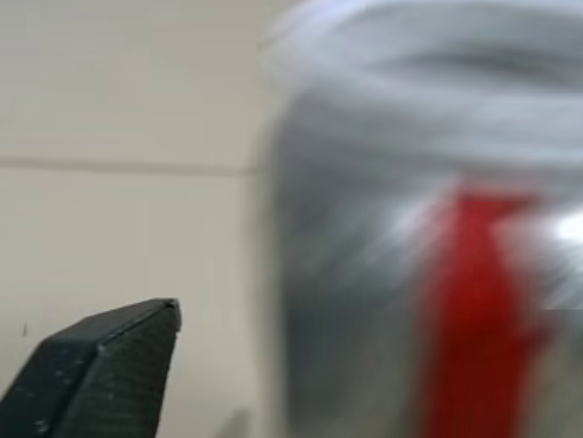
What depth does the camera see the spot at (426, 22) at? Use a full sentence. From the lens, the spot at (426, 22) is about 7.6 centimetres away.
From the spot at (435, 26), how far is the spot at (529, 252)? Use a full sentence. Between the spot at (435, 26) and the spot at (529, 252), the distance is 3.2 centimetres.
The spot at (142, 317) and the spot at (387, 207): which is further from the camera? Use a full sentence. Out of the spot at (142, 317) and the spot at (387, 207), the one further from the camera is the spot at (142, 317).
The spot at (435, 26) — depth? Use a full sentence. The depth of the spot at (435, 26) is 7.6 centimetres.
